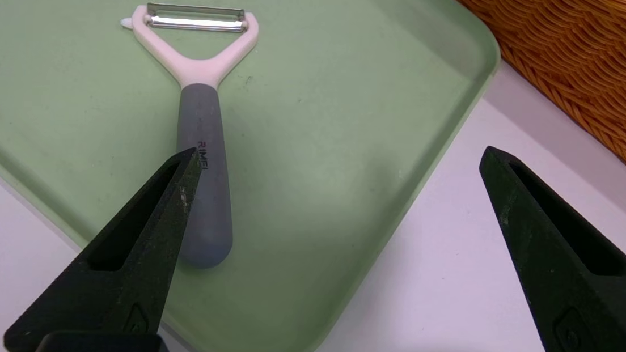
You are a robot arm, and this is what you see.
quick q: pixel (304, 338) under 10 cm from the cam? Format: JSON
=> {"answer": false}
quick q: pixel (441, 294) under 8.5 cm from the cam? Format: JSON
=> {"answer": false}
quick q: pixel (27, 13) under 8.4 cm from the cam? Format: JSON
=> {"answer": false}
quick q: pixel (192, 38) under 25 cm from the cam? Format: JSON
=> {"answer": true}
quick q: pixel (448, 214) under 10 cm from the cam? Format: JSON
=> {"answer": false}
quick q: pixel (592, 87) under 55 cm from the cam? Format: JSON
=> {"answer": true}
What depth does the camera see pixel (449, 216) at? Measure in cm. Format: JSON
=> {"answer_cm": 20.3}
